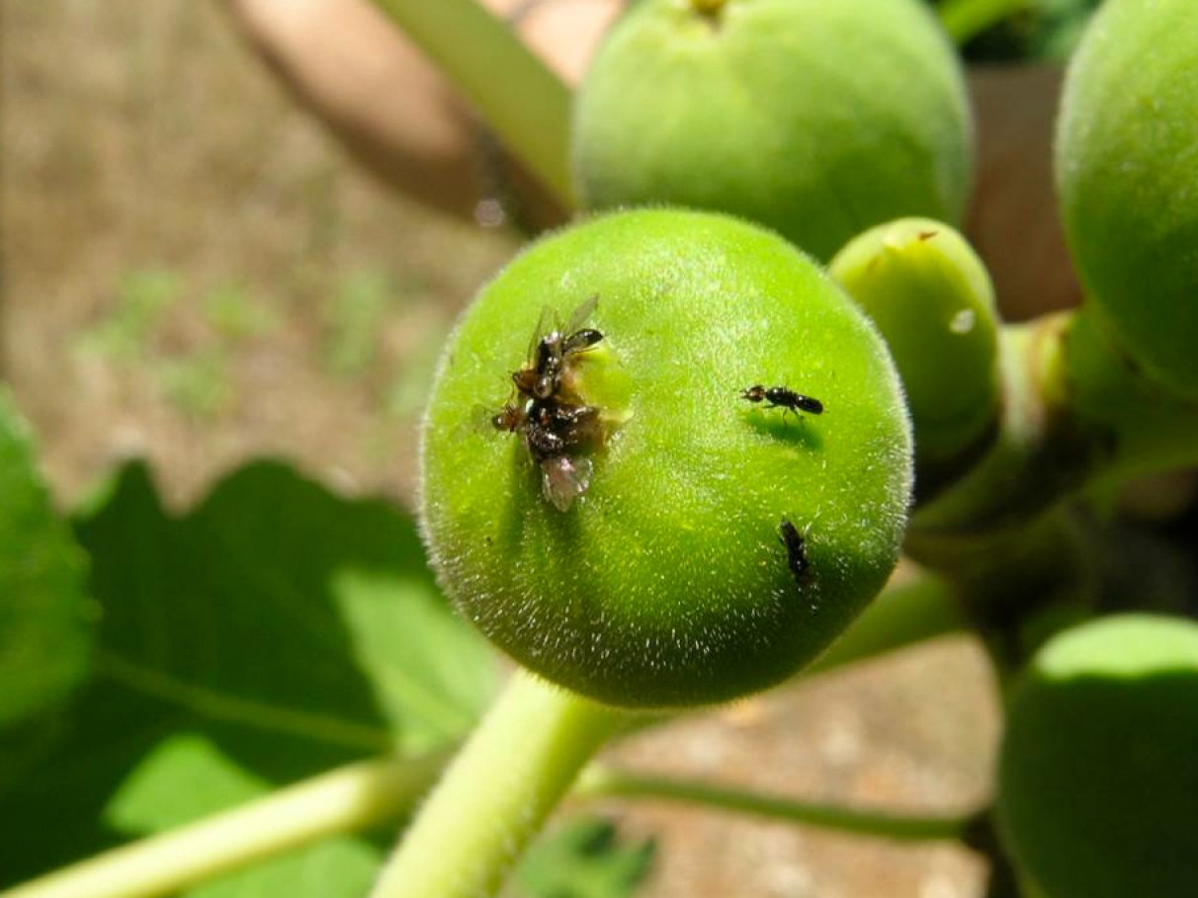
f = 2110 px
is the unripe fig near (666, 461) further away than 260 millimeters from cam No
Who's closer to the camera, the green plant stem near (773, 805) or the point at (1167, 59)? The point at (1167, 59)
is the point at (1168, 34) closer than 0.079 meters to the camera No
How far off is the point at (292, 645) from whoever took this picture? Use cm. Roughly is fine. Around 21 centimeters
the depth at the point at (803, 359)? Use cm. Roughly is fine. Around 11 centimeters
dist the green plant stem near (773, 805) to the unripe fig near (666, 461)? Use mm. Around 99 millimeters
